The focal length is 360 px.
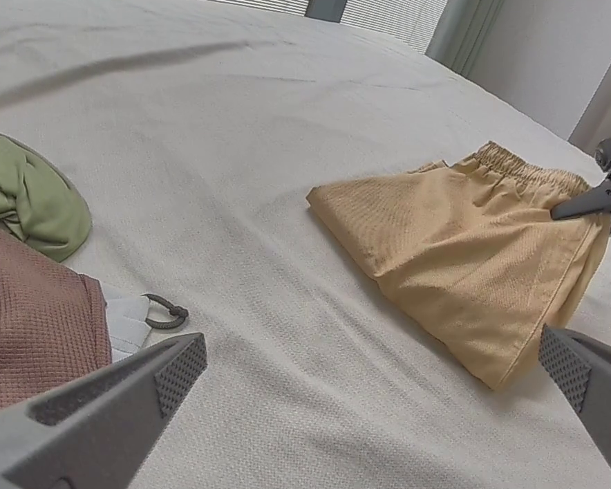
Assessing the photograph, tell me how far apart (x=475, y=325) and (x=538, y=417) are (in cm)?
9.5

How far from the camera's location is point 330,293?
0.294 m

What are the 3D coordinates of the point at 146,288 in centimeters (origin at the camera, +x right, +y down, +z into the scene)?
(-11.2, 3.4, 25.1)

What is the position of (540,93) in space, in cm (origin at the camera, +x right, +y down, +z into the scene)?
(132.1, -80.6, 160.2)

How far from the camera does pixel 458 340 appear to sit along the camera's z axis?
26.5cm

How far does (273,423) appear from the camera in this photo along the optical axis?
21.1 cm

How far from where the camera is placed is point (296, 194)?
0.371 metres

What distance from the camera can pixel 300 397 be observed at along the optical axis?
0.745 ft

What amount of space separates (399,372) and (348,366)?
0.128 feet

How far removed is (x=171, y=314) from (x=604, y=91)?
7.614 feet

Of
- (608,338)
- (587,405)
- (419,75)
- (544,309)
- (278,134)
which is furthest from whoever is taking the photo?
(419,75)

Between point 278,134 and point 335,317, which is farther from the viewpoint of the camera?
point 278,134

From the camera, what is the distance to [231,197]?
0.341 metres

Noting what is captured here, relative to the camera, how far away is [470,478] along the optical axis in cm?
20.3

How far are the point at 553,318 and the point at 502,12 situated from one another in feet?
6.963

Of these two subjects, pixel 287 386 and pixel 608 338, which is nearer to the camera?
pixel 287 386

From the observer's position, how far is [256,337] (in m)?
0.250

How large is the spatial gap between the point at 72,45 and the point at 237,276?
1.578 ft

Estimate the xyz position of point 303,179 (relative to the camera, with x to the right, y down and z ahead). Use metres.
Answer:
(-0.003, -0.071, 0.392)

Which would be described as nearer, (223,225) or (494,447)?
(494,447)

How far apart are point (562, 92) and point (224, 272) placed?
6.838 ft

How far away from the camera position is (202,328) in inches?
9.53

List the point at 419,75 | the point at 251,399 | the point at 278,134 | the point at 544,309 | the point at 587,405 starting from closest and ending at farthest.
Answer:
the point at 587,405 → the point at 251,399 → the point at 544,309 → the point at 278,134 → the point at 419,75
